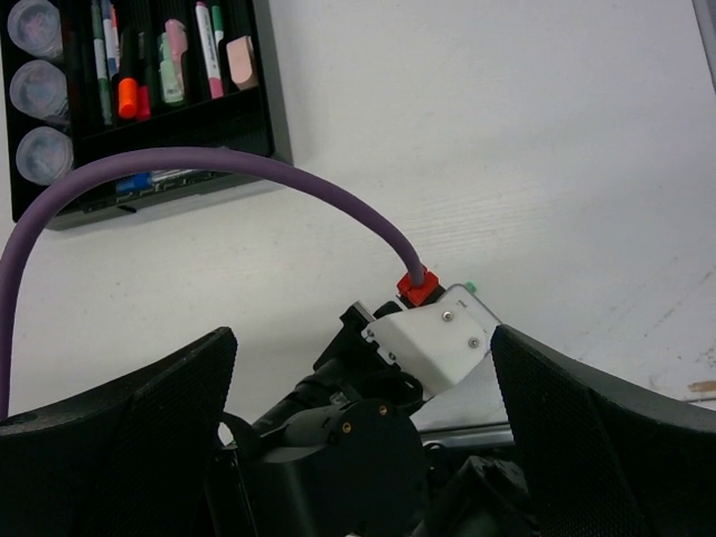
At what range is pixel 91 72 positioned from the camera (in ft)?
1.610

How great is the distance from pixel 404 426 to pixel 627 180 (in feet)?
1.069

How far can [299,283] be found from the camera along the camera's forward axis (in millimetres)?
440

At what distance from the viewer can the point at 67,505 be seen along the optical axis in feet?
0.216

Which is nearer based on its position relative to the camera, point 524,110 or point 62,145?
point 524,110

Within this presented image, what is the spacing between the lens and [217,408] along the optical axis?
12.9 cm

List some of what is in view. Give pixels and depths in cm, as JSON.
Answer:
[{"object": "tray", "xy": [267, 78], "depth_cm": 42.5}]

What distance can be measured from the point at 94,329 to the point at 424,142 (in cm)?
40.8

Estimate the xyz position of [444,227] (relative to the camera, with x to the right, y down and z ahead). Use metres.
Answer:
(0.073, -0.045, 0.417)

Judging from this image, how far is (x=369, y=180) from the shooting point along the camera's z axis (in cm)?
43.5

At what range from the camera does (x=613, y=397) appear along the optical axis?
0.082 metres

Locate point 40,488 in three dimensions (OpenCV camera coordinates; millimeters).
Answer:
(-45, 30, 60)

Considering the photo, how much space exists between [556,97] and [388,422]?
356 millimetres

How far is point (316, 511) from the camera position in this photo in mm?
157

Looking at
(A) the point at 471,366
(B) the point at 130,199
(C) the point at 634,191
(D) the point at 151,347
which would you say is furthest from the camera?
(D) the point at 151,347

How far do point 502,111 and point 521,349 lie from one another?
354 mm

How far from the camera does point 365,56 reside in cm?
44.6

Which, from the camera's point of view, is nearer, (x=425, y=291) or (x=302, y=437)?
(x=302, y=437)
